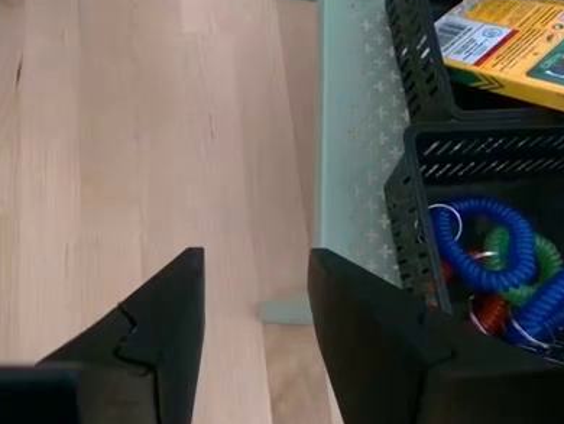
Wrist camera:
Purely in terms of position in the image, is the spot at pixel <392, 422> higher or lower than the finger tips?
lower
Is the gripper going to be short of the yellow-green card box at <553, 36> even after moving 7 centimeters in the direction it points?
yes
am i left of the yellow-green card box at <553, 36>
yes
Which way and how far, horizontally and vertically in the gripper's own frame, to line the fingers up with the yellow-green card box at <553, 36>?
16.2 centimeters to the right / 4.5 centimeters up
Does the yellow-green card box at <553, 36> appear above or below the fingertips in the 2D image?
above
